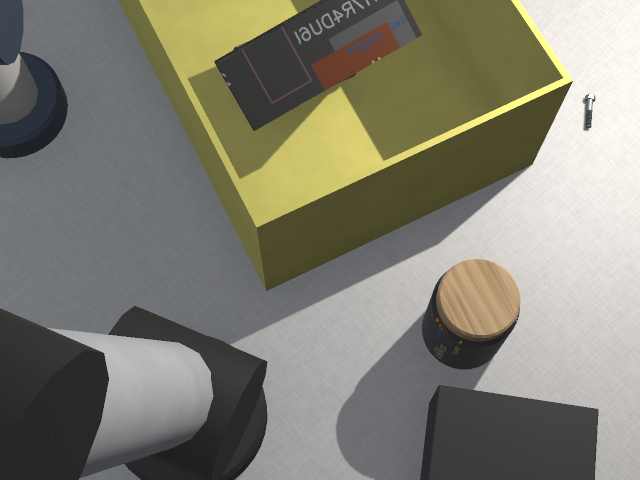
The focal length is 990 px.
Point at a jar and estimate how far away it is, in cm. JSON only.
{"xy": [470, 313], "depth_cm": 83.6}
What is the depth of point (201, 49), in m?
1.048
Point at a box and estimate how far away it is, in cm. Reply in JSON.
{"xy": [313, 54], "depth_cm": 86.4}
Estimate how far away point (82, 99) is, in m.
1.030
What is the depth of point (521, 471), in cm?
81.8
